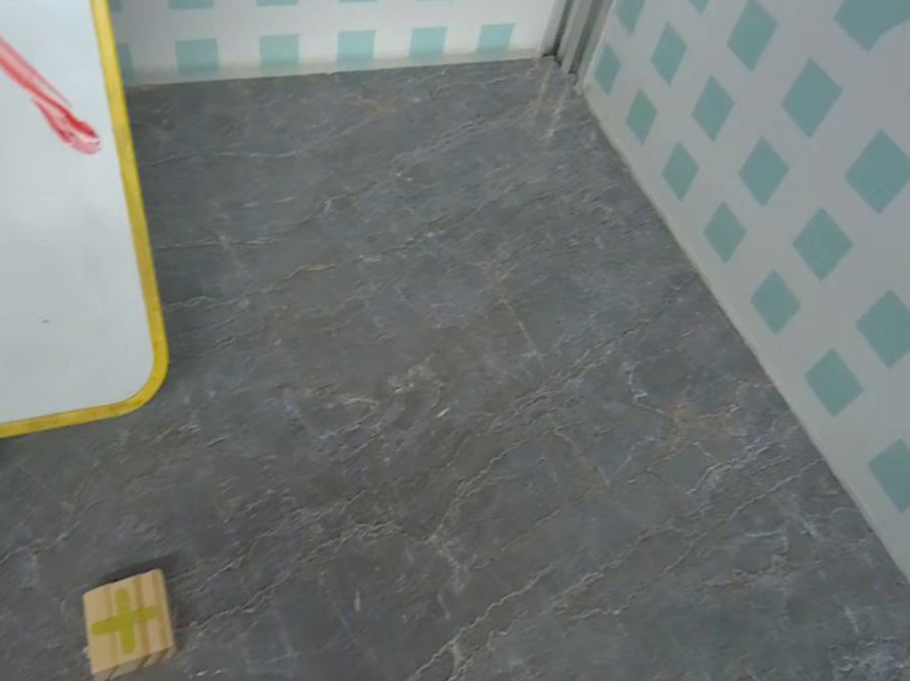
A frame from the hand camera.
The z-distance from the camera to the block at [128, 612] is 26 centimeters.
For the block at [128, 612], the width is 3 centimeters.
